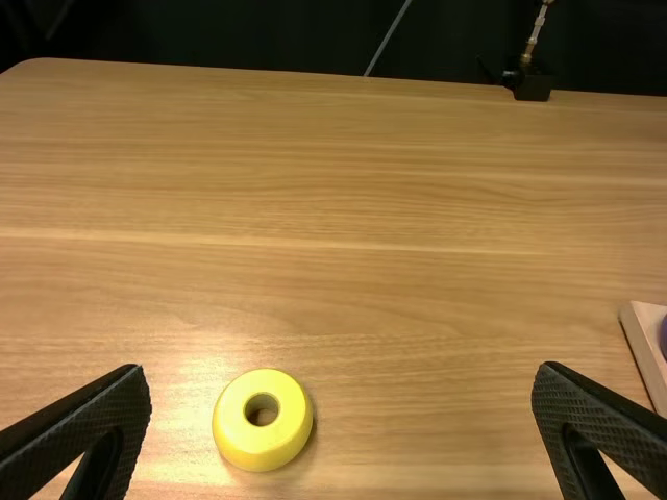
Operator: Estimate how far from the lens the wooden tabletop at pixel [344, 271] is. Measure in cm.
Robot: 29.2 cm
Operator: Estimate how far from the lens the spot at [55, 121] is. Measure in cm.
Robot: 42.5 cm
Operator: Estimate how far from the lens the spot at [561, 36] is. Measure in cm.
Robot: 56.5 cm
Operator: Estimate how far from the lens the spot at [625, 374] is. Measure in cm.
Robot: 24.3 cm
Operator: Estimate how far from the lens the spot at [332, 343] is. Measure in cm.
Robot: 24.6 cm
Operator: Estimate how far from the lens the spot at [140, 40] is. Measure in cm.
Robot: 57.9 cm
